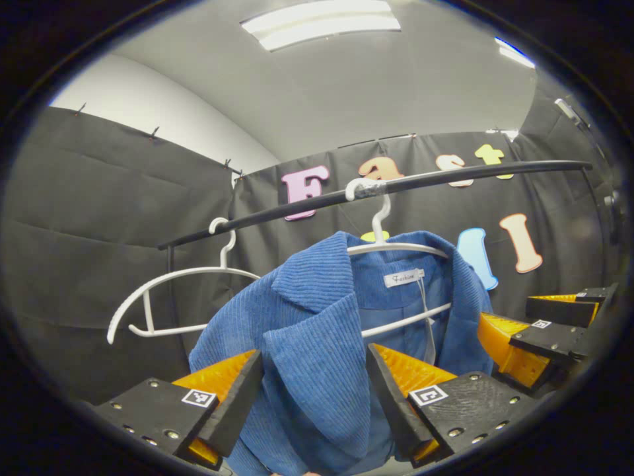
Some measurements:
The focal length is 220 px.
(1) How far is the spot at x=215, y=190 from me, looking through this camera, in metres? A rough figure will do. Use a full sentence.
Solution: From where the picture was taken, the spot at x=215, y=190 is about 1.2 m away.
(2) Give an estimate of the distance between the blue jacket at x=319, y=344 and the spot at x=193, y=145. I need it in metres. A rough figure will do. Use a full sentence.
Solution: A string stretched from the blue jacket at x=319, y=344 to the spot at x=193, y=145 would measure 1.9 m.
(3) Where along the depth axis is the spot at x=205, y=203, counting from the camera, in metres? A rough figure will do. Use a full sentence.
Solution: The spot at x=205, y=203 sits 1.1 m from the camera.
